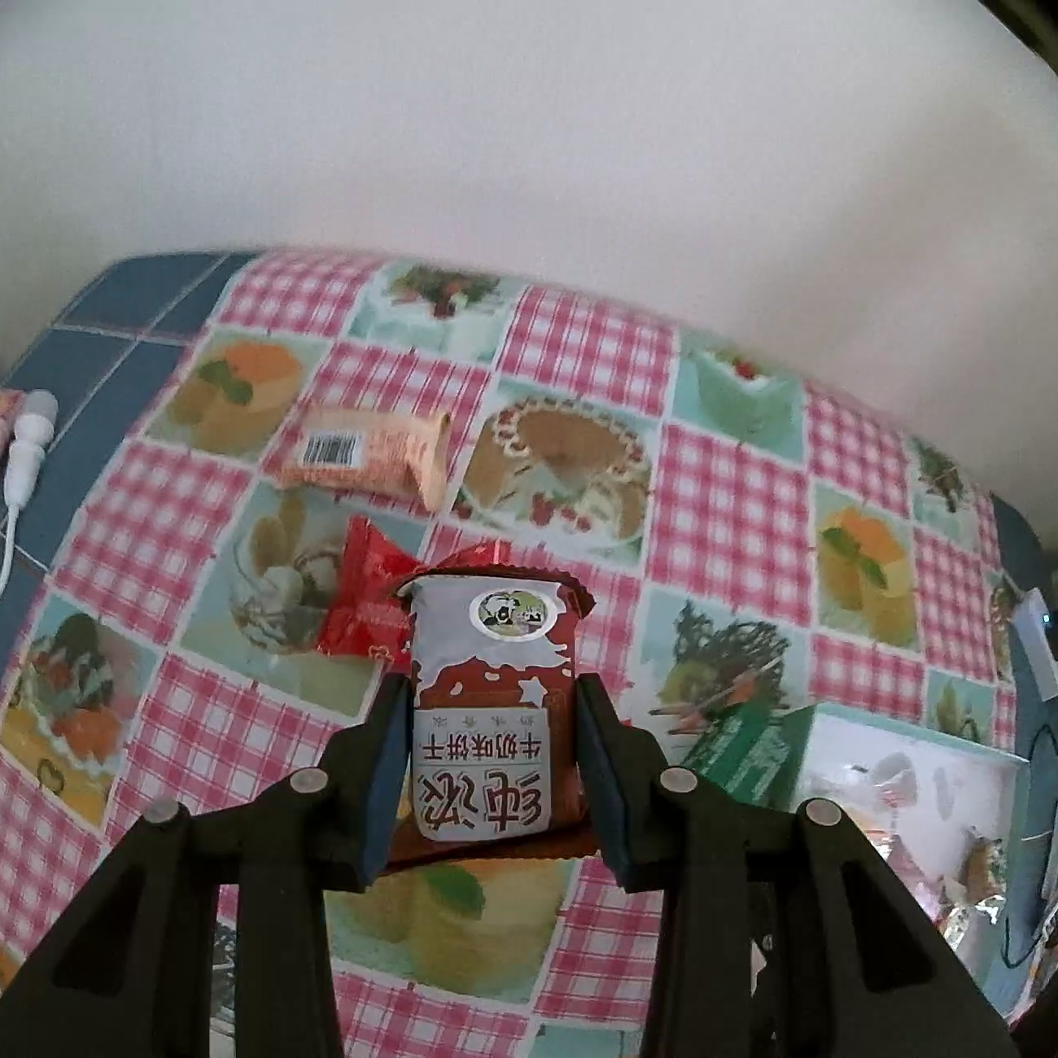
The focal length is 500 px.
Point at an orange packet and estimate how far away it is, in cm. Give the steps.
Position in the image: (368, 452)
Endpoints: (358, 492), (374, 410)
Span in pixels = sqrt((374 - 358)^2 + (492 - 410)^2) = 84 px
Actual span: about 4.7 cm
Distance = focal length * actual span / span in pixels = 500 * 4.7 / 84 = 28.0 cm
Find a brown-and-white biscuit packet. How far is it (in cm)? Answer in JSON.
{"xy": [490, 701], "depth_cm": 10.8}
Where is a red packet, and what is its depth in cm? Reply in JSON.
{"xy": [368, 603], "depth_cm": 22.1}
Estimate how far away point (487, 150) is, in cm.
29.0
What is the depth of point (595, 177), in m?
0.288
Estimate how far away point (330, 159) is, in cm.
31.6
